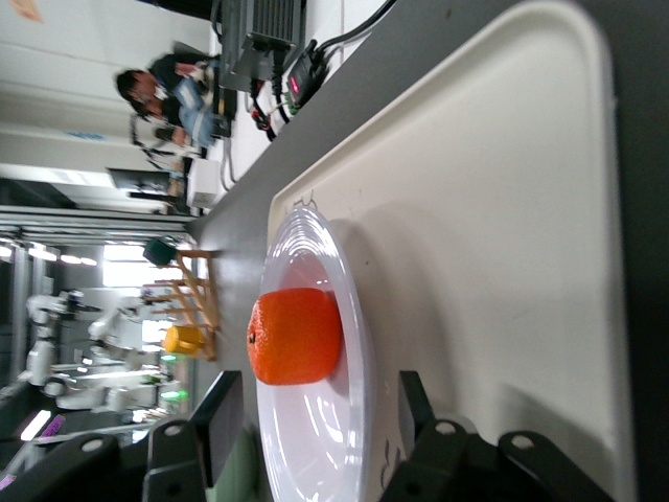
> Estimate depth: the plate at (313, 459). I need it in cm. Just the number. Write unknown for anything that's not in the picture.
29.5
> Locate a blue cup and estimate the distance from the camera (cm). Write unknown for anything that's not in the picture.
unknown
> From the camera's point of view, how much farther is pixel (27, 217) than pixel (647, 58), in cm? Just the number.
115.9
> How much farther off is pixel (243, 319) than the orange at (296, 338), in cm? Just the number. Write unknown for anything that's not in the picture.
38.1
